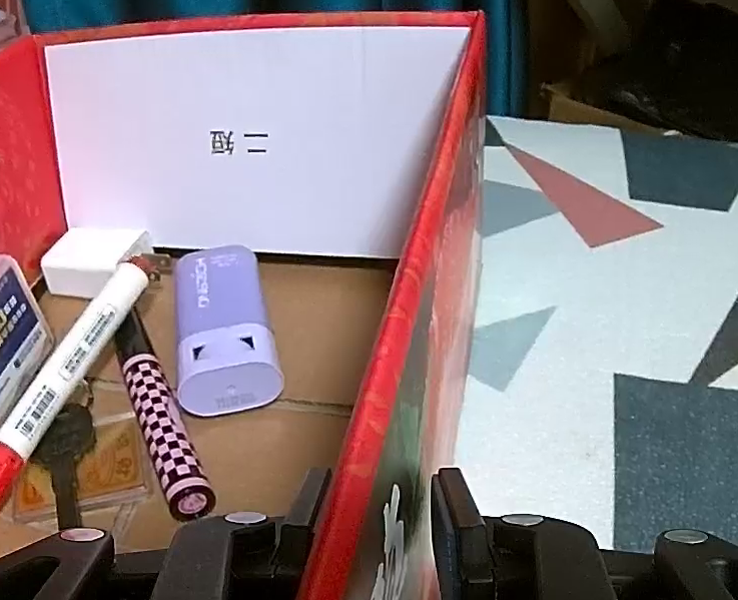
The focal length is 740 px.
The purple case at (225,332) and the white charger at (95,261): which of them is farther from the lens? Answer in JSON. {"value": "white charger"}
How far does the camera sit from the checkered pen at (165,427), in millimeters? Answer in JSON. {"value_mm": 274}
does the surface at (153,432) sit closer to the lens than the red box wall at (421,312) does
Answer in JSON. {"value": false}
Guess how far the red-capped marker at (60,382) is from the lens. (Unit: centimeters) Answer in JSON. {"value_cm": 28.2}
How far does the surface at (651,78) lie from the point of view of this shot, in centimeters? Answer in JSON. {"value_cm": 84.6}
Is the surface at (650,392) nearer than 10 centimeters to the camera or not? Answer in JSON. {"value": false}
